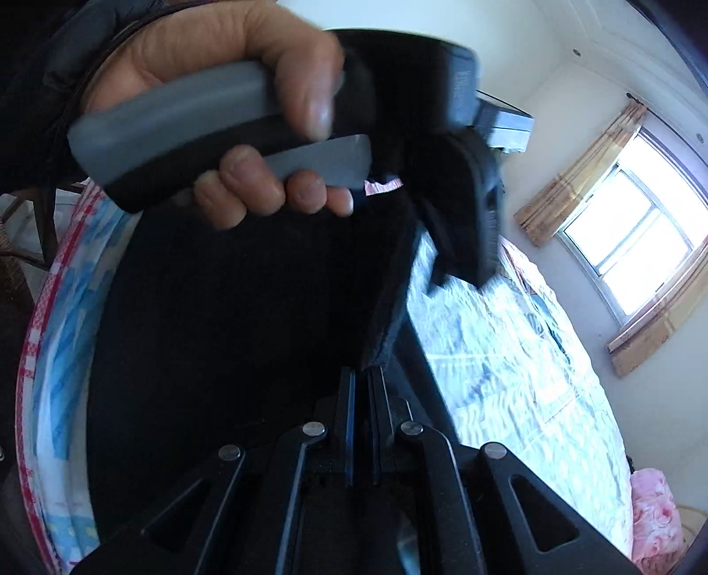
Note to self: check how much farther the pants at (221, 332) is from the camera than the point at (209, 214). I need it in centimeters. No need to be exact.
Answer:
4
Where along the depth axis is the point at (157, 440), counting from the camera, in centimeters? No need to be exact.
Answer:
8
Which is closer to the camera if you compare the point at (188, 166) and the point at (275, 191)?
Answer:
point at (188, 166)
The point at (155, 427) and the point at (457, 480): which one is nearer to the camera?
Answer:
point at (457, 480)
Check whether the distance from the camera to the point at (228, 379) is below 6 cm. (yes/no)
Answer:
no
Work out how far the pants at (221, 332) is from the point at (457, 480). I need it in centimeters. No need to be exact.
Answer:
11
